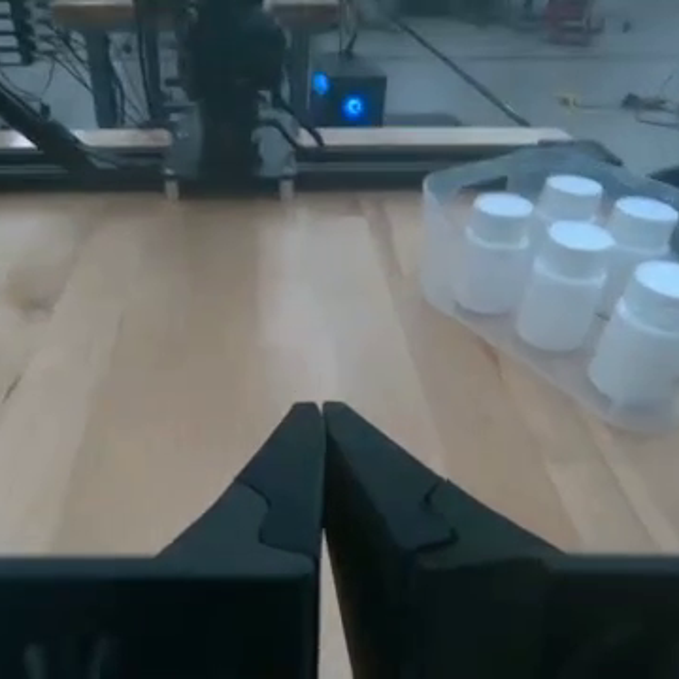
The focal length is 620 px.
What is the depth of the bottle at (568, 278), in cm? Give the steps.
Actual size ≈ 7.8 cm
Edges: (544, 350), (587, 223)
Size in pixels = √((587 - 544)² + (350 - 223)²) = 134 px
Depth = focal length · actual size / size in pixels = 620 · 7.8 / 134 = 36.1 cm
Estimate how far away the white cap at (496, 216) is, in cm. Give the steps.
Actual size ≈ 3.3 cm
Edges: (471, 210), (526, 224)
Size in pixels = √((526 - 471)² + (224 - 210)²) = 57 px
Depth = focal length · actual size / size in pixels = 620 · 3.3 / 57 = 35.9 cm
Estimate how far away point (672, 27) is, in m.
3.847
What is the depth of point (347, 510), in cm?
8.7
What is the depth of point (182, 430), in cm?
33.2
